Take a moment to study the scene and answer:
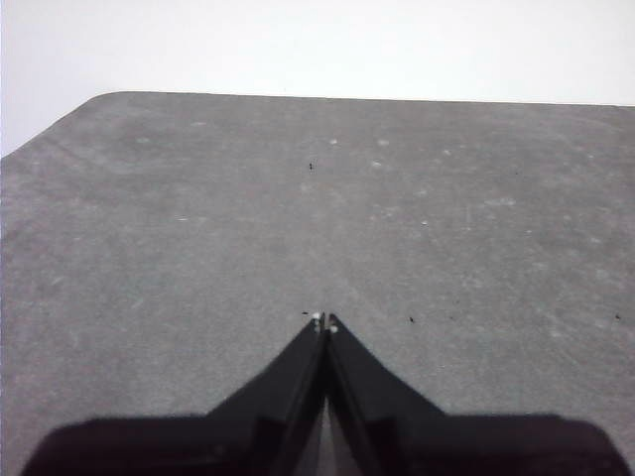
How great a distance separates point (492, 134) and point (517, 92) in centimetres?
17.9

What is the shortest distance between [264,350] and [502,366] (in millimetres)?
147

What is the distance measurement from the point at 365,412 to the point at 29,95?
879 mm

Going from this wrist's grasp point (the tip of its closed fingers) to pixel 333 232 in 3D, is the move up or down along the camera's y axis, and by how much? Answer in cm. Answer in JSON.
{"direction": "up", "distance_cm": 3.2}

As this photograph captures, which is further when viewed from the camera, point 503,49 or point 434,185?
point 503,49

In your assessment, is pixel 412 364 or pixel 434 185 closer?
pixel 412 364

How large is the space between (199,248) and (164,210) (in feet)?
0.26

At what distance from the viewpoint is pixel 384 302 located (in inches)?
12.78

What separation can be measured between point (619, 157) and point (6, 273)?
2.201 ft

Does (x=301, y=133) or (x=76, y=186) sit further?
(x=301, y=133)

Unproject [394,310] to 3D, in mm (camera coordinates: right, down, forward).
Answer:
(49, 51, 318)

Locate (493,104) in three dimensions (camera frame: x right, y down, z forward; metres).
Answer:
(0.281, -0.223, 0.753)

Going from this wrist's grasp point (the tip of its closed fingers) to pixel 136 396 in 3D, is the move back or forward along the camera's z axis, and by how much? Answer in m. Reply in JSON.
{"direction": "forward", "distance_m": 0.120}

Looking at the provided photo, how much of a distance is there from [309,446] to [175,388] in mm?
179

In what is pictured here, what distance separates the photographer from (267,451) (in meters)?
0.06

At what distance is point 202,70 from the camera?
2.413 feet

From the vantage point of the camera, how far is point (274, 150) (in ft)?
1.83

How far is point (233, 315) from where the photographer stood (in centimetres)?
30.9

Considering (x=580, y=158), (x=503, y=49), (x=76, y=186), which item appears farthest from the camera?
(x=503, y=49)

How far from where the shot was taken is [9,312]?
0.30 m

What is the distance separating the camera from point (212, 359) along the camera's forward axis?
0.906ft

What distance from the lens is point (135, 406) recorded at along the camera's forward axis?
0.25m

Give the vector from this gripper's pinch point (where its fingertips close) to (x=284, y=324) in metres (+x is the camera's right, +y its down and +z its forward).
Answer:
(-0.027, 0.031, 0.170)

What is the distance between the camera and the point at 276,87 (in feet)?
2.46

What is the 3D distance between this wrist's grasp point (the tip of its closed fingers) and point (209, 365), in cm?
16.4

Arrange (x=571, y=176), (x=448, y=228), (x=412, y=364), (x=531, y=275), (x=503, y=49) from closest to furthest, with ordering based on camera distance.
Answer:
(x=412, y=364) → (x=531, y=275) → (x=448, y=228) → (x=571, y=176) → (x=503, y=49)

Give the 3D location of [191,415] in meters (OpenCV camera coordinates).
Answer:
(-0.071, 0.095, 0.244)
